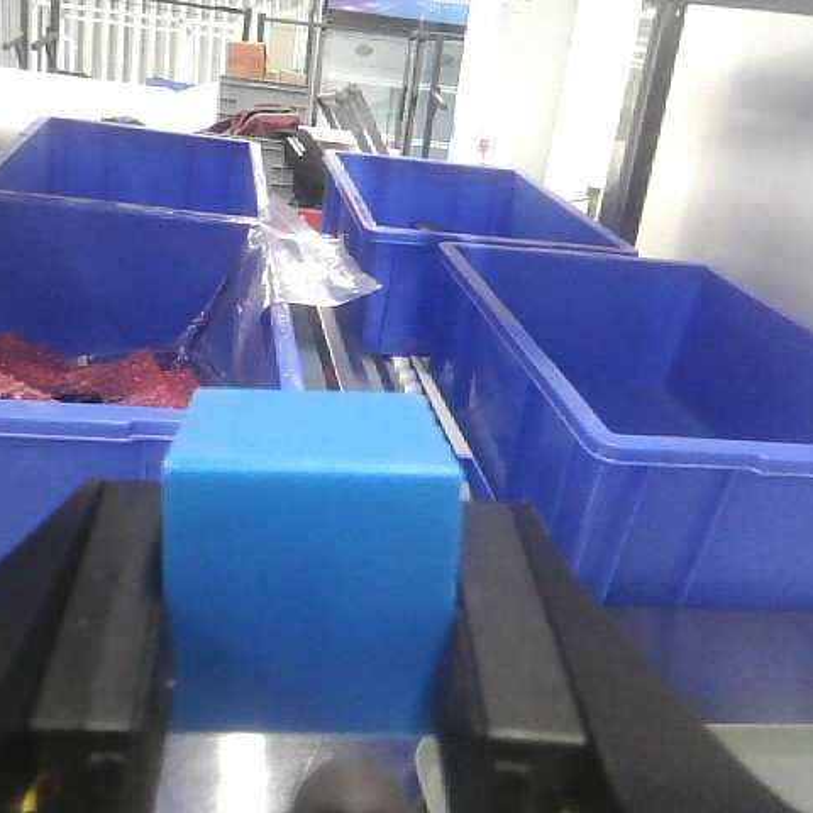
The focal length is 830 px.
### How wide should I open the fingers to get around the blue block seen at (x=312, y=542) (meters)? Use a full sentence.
In reality, the blue block seen at (x=312, y=542) is 0.033m wide.

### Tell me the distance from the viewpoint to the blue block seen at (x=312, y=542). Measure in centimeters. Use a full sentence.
In this image, the depth of the blue block seen at (x=312, y=542) is roughly 9.2cm.

